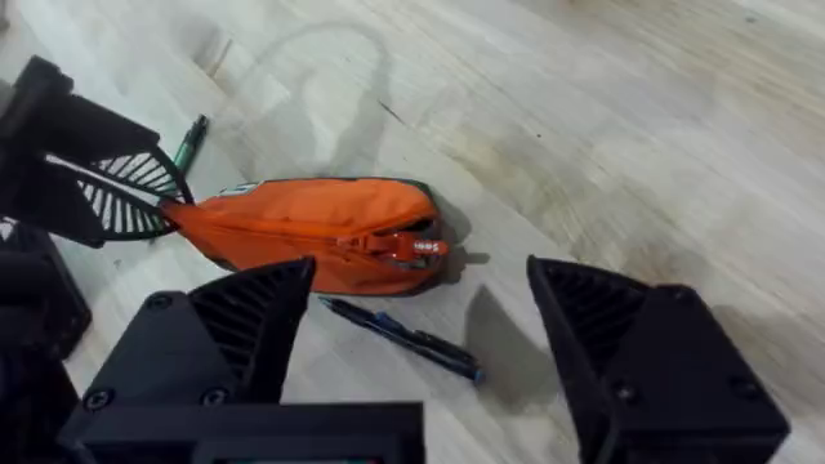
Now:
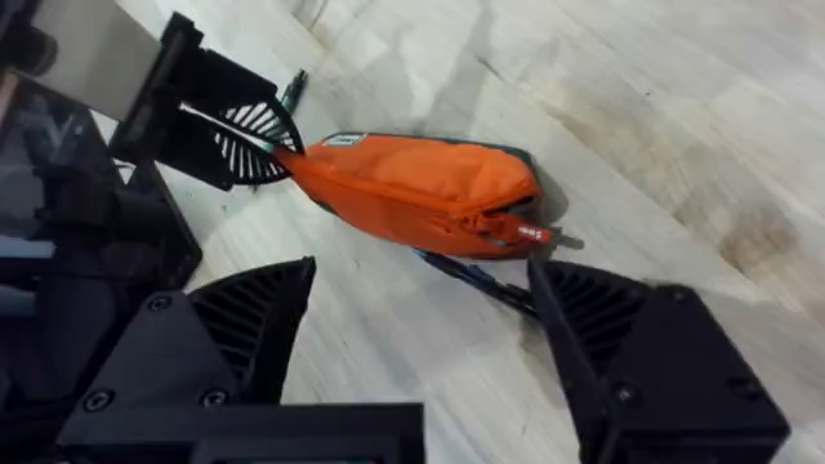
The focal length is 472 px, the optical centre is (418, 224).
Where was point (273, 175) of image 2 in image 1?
[158, 230]
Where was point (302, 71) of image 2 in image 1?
[202, 117]
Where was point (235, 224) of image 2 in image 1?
[129, 281]
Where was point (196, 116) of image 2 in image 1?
[62, 167]
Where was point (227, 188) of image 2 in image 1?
[98, 245]
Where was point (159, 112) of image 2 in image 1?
[10, 163]
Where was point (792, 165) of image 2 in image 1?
[670, 201]
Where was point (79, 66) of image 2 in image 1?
out of view
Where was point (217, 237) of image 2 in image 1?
[109, 297]
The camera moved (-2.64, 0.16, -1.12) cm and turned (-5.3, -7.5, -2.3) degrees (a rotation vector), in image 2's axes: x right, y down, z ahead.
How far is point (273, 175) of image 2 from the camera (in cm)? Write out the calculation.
Match in image 1: (158, 230)
Lens distortion: small
Without the rotation = (158, 230) rotated by (5.3, 7.5, 2.3) degrees = (234, 178)
Parallax in x = 234 - 273 = -39 px
Pixels from centre = 234 - 418 = -184 px
Depth = (focal length * move right - pixels from centre * move ahead) / parallax = (472 * (-2.64) - (-184) * (-1.12)) / (-39) = (-1246.08 - 206.08) / (-39) = -1452.16 / (-39) = 37.2 cm
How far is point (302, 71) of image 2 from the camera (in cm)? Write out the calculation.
Match in image 1: (202, 117)
Lens distortion: small
Without the rotation = (202, 117) rotated by (5.3, 7.5, 2.3) degrees = (274, 69)
Parallax in x = 274 - 302 = -28 px
Pixels from centre = 274 - 418 = -144 px
Depth = (focal length * move right - pixels from centre * move ahead) / parallax = (472 * (-2.64) - (-144) * (-1.12)) / (-28) = (-1246.08 - 161.28) / (-28) = -1407.36 / (-28) = 50.3 cm
